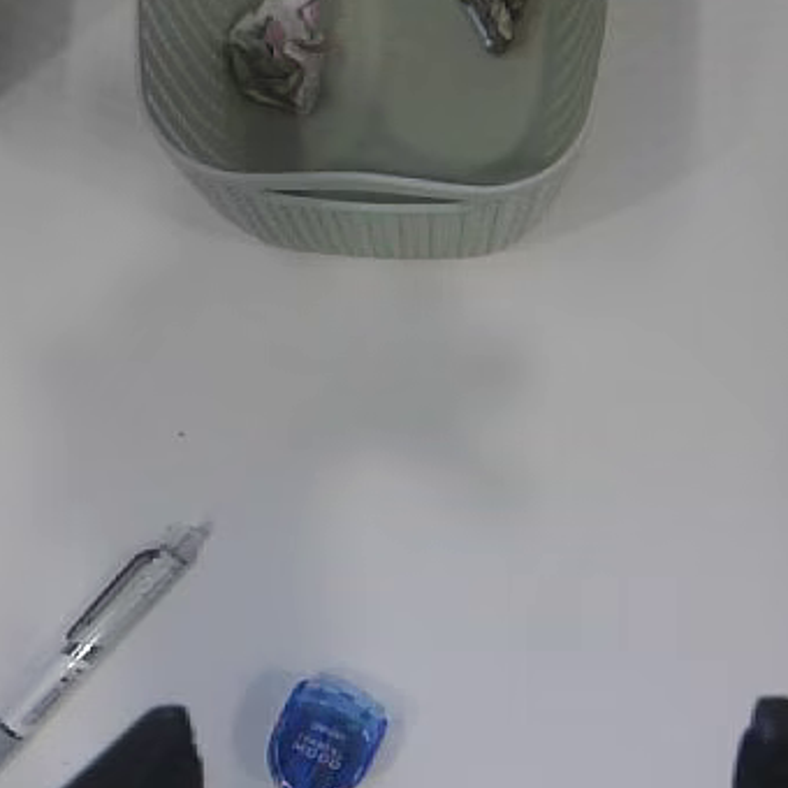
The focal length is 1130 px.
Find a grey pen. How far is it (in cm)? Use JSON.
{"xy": [156, 568], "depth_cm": 41.8}
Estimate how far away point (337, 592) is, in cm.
42.5
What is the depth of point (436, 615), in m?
0.424
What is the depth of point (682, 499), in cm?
43.2
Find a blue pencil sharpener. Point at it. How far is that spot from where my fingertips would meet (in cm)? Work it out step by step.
Where the fingertips would meet: pixel (460, 735), depth: about 12.1 cm
Blue pencil sharpener: pixel (332, 724), depth: about 39.9 cm
Forward = object depth - fingertip depth = 39.9 - 12.1 = 27.8 cm
Right of the fingertips: about -4.8 cm
Down from the fingertips: about 5.4 cm
Straight-line distance = sqrt(forward^2 + right^2 + down^2) = sqrt(27.8^2 + (-4.8)^2 + 5.4^2) = 28.7 cm
